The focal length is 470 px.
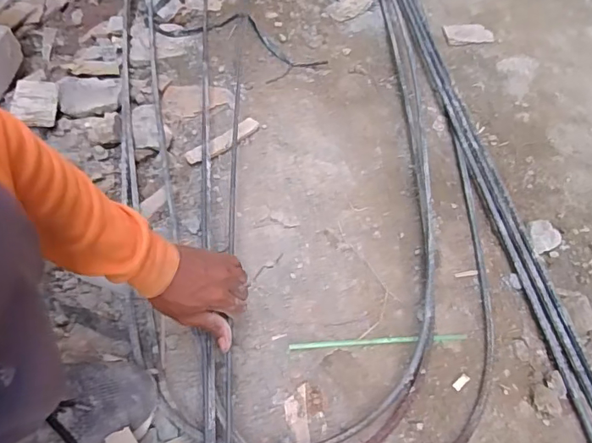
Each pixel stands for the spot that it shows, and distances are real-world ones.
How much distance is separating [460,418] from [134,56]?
36.68 inches

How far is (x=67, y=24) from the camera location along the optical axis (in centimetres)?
116.6

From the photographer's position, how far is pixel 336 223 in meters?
0.727

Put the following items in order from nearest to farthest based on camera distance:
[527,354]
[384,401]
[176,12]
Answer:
[384,401], [527,354], [176,12]

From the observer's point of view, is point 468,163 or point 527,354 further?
point 468,163

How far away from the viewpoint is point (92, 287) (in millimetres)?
667

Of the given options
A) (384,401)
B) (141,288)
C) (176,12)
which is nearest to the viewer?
(141,288)

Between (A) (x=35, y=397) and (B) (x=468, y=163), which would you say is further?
(B) (x=468, y=163)

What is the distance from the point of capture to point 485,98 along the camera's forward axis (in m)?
0.931

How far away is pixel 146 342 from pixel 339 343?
0.247 meters

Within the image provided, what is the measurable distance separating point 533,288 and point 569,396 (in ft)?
0.487

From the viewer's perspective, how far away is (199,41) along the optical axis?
3.540 ft

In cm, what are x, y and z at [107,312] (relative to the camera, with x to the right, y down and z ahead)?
(-25.4, 12.3, 64.5)

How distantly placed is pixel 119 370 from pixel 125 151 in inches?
16.08

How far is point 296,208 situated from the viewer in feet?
2.467

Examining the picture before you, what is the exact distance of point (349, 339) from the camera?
0.612 meters

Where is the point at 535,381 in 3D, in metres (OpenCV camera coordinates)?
(0.301, 0.201, 0.585)

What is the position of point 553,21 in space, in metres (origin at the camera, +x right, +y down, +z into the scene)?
(0.601, -0.467, 1.088)

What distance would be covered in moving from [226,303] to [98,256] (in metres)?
0.147

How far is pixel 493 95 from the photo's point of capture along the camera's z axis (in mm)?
935

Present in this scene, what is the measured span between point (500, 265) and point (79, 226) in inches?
22.49

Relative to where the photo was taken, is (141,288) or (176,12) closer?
(141,288)

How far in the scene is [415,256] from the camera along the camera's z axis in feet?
2.265
